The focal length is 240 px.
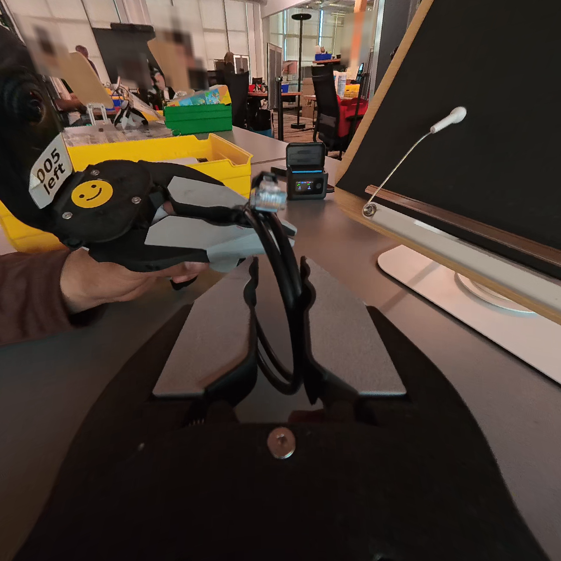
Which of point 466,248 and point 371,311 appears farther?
point 466,248

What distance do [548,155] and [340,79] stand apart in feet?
10.316

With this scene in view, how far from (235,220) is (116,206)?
0.262ft

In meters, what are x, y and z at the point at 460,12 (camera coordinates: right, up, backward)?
(0.142, 0.212, -0.186)

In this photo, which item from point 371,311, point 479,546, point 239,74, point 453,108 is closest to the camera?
point 479,546

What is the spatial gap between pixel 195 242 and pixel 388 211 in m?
0.157

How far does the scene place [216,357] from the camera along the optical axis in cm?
7.3

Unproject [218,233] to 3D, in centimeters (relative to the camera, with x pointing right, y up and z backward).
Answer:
(-4.3, 3.2, -16.2)

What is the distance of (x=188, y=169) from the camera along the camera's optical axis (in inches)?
7.32

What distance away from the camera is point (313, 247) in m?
0.336

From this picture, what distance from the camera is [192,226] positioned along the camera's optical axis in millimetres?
163

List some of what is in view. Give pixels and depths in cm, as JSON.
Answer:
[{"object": "tabletop", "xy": [455, 364], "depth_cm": 19.6}, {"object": "yellow bin", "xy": [157, 151], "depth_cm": 43.6}]

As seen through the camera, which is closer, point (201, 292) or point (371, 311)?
point (371, 311)

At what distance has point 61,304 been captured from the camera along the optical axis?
0.692 ft

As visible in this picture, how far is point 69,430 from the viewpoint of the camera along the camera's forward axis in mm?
162

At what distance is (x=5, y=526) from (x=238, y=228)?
0.692ft

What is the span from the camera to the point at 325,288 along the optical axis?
4.11 inches

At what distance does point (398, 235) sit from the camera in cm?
19.7
